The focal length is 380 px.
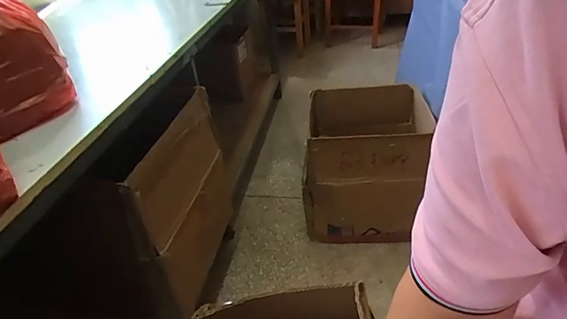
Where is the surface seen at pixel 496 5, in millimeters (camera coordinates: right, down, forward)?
(102, -74, 183)

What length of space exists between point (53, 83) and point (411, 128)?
1.15 meters

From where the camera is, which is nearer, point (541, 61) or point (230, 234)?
point (541, 61)

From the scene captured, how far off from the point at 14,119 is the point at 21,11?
197 mm

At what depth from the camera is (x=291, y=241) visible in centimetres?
139.9

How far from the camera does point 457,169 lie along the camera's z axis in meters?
0.22

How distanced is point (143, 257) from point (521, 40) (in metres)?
0.83

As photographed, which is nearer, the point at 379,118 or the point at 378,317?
the point at 378,317

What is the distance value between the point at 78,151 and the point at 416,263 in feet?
1.68

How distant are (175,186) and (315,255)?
0.64m

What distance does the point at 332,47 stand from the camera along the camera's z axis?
283.8 centimetres

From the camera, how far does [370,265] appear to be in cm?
126.4

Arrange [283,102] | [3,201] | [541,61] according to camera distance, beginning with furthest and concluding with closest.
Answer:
[283,102]
[3,201]
[541,61]

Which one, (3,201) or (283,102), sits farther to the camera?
(283,102)

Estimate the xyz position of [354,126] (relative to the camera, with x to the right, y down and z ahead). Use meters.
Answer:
(0.257, -0.117, 1.383)

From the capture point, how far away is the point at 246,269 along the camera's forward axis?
1301mm

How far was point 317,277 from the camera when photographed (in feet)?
4.18

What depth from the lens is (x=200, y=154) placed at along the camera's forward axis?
39.29 inches

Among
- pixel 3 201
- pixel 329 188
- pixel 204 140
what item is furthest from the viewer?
pixel 329 188

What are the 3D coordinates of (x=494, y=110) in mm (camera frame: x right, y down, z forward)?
(103, -24, 189)

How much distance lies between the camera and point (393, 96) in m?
1.36

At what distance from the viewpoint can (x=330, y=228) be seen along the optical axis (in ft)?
4.31

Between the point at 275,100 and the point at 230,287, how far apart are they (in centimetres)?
118.5
